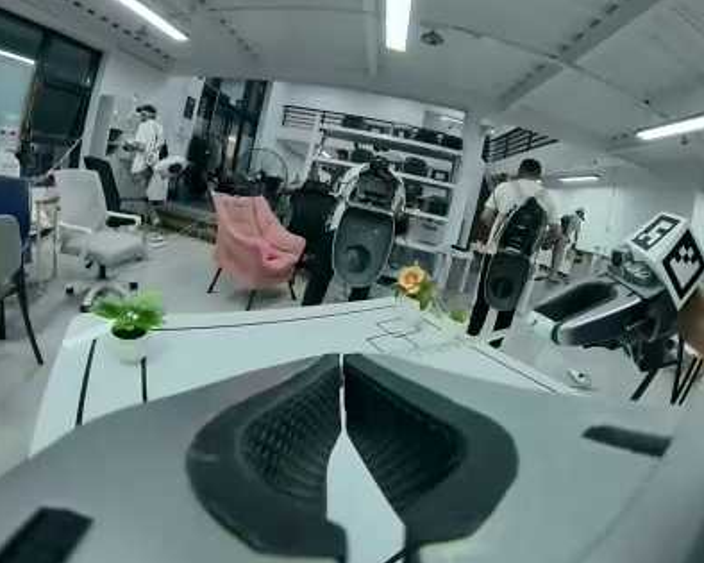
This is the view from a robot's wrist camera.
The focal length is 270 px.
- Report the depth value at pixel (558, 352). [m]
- 2.549 m
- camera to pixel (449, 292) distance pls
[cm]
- 385.4 cm
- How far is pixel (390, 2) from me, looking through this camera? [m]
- 1.319 m
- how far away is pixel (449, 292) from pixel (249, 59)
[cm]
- 483.7 cm
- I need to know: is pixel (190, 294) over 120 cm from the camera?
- yes
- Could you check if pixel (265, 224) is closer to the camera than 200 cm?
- no
